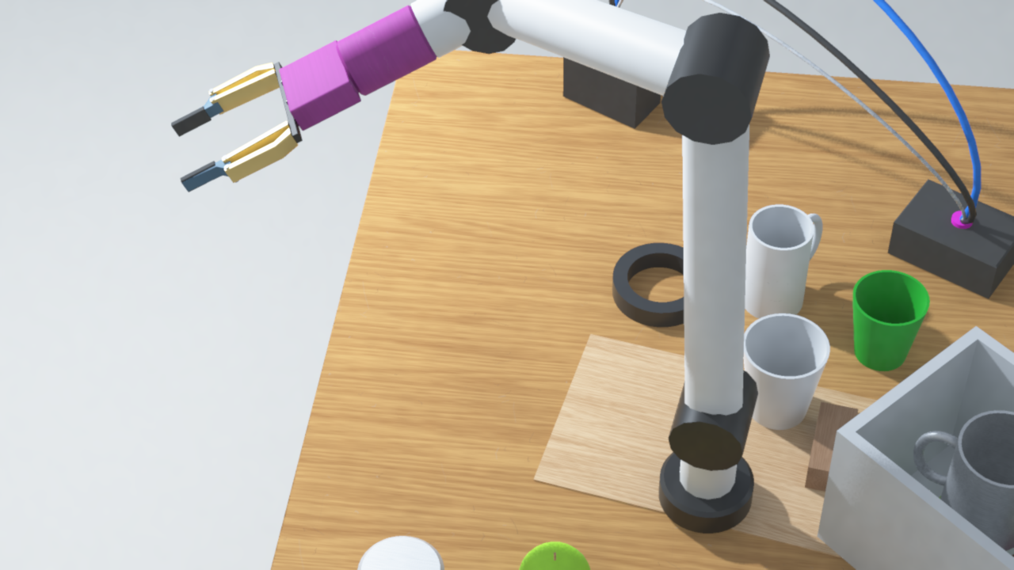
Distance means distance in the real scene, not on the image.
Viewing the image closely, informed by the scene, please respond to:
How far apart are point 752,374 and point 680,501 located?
0.155 m

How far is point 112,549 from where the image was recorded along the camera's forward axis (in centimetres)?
290.3

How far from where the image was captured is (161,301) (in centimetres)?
326.9

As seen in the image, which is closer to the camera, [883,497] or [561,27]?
[561,27]

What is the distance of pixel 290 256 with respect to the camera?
3.341 metres

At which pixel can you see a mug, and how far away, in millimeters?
(969,487), 1664 millimeters

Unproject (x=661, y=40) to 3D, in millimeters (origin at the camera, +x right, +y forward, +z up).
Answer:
(126, 1484, 199)

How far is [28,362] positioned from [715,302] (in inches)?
73.46

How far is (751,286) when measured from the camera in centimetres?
201.1

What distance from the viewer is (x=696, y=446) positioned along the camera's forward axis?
1746 mm

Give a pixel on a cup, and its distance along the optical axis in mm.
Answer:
(886,317), 1999 mm

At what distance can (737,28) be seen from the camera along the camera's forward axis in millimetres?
1454

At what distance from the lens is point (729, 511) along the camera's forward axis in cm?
181.3

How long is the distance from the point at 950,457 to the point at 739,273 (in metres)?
0.433

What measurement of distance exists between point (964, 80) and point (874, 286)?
1801mm

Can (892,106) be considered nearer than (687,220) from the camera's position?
No

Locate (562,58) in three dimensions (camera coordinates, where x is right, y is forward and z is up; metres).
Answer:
(0.071, 2.346, 0.291)

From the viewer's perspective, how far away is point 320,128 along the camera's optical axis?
3.578 metres

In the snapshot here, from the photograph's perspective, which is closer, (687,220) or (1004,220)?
(687,220)
